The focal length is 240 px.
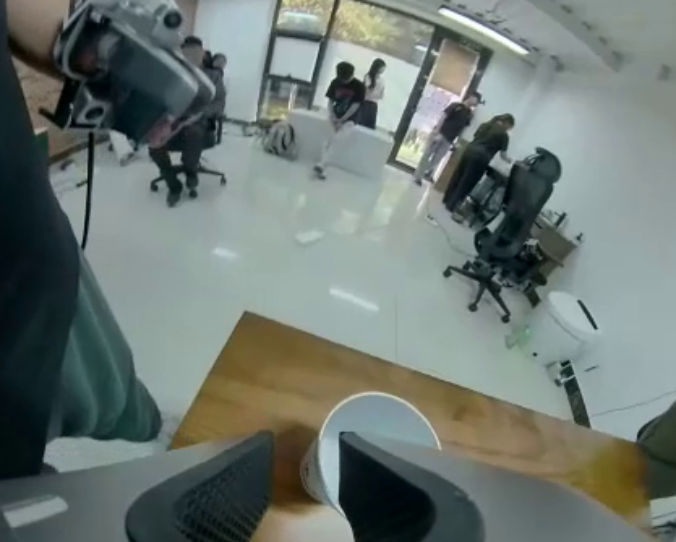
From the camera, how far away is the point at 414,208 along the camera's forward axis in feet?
9.829

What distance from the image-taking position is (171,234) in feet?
4.475

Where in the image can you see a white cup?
(375, 429)

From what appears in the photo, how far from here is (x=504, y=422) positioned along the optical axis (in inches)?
9.60

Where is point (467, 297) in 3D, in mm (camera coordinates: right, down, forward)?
(1051, 190, 1882)

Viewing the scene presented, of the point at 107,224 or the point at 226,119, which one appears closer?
the point at 107,224

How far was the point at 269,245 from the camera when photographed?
1571 millimetres

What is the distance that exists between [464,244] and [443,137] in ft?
6.846

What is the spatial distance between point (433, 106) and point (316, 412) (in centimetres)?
499.0

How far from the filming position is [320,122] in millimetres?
2992

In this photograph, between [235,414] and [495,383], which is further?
[495,383]

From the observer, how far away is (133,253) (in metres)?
1.146

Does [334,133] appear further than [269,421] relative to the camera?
Yes

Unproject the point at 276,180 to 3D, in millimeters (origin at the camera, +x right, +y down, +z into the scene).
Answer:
(-607, -932, 2417)

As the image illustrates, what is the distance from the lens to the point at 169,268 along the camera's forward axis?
115.7cm

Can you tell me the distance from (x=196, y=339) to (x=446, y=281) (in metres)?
1.832

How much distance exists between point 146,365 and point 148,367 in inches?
0.40

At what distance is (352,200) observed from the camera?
2567 millimetres
